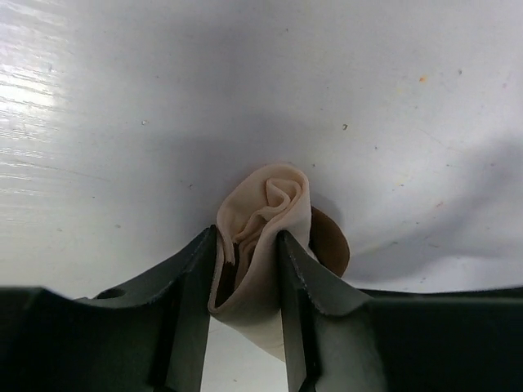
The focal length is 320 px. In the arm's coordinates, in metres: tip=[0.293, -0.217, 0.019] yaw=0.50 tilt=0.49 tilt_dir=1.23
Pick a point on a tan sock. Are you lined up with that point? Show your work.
Tan sock: pixel (270, 203)
Spot straight below the gripper: (247, 236)
Gap right in the picture ≈ 0.012 m
Gap up in the picture ≈ 0.014 m
Picture right, in the arm's axes = (cos(yaw), sin(yaw)) = (cos(0.50), sin(0.50)) = (0.878, 0.479)
Picture up, in the arm's axes = (-sin(yaw), cos(yaw)) = (-0.479, 0.878)
Move = gap right · picture right + gap up · picture up = 0.012 · (0.878, 0.479) + 0.014 · (-0.479, 0.878) = (0.004, 0.018) m
New position = tip + move = (0.293, -0.217) + (0.004, 0.018) = (0.297, -0.199) m
Length of the move = √(0.004² + 0.018²) = 0.018 m
Lined up (within 0.02 m)? 0.018 < 0.02, so yes
